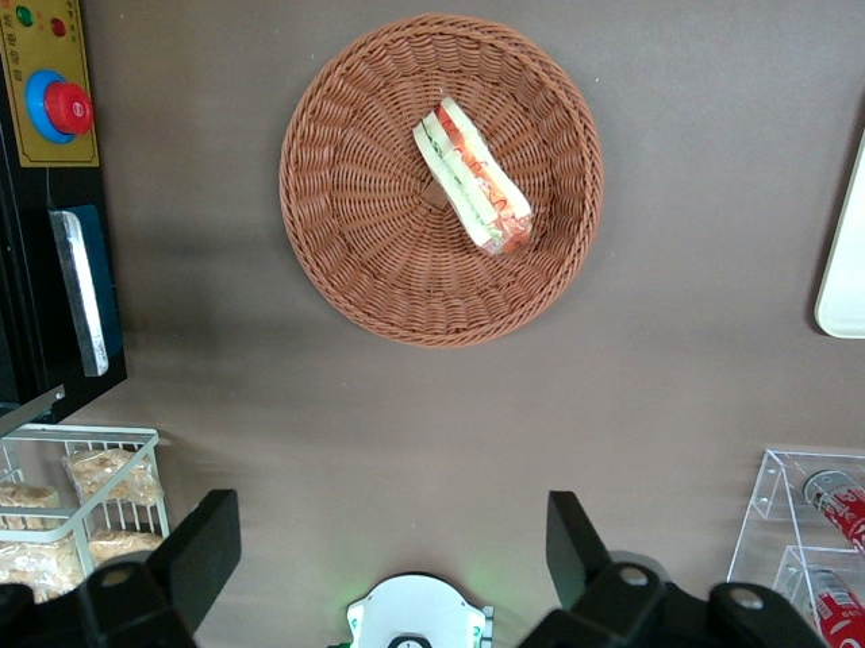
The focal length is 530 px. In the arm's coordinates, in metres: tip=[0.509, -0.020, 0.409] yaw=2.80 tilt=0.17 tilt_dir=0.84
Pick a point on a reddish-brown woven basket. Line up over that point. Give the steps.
Reddish-brown woven basket: at (383, 246)
Spot straight below the gripper: (446, 260)
Offset right in the picture ≈ -0.065 m
Offset up in the picture ≈ 0.015 m
Picture right, in the arm's axes = (cos(yaw), sin(yaw)) = (cos(2.80), sin(2.80)) = (-0.942, 0.335)
Picture up, in the arm's axes = (-sin(yaw), cos(yaw)) = (-0.335, -0.942)
Move = offset right * picture right + offset up * picture up = -0.065 * (-0.942, 0.335) + 0.015 * (-0.335, -0.942) = (0.056, -0.036) m
Target = tip + move = (0.509, -0.020) + (0.056, -0.036) = (0.565, -0.056) m
Distance to move = sqrt(0.056^2 + (-0.036)^2) = 0.067 m
Lined up before moving (within 0.02 m)? 0.067 >= 0.02, so no
